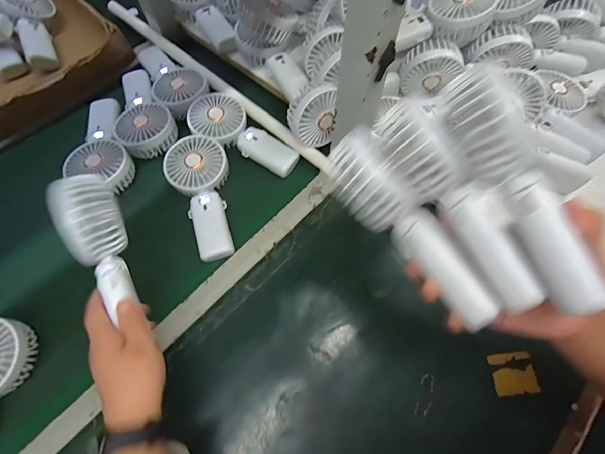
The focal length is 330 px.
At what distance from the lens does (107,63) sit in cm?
57.0

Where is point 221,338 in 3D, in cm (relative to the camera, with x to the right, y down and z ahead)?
(-9.8, 13.4, 40.0)

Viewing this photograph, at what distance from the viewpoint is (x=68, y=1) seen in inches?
26.03

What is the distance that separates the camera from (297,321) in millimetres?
420

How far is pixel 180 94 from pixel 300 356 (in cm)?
43.4

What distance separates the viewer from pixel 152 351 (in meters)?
0.304

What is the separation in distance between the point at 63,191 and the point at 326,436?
36.9 cm

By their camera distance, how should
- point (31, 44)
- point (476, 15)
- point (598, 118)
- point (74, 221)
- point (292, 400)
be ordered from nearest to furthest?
point (74, 221)
point (292, 400)
point (476, 15)
point (598, 118)
point (31, 44)

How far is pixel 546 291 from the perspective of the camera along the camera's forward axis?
212 mm

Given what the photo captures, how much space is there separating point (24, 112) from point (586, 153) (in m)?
0.824

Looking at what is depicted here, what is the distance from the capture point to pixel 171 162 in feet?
1.573

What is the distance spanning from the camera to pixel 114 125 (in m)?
0.517

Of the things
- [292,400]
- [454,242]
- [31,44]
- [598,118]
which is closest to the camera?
[454,242]

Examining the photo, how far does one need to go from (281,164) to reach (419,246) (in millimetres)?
292

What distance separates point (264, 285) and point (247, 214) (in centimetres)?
16.6

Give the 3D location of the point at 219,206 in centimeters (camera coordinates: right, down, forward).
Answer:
(-11.6, -2.8, 46.3)

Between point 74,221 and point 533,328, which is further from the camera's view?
point 74,221

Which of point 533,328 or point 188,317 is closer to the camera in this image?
point 533,328

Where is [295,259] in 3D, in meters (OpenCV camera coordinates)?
(-0.010, 0.044, 0.449)

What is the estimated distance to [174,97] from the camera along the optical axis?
52.9 cm

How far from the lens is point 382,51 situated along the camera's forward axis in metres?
0.316

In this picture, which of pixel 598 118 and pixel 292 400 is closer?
pixel 292 400

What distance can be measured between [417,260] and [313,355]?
21.6 cm
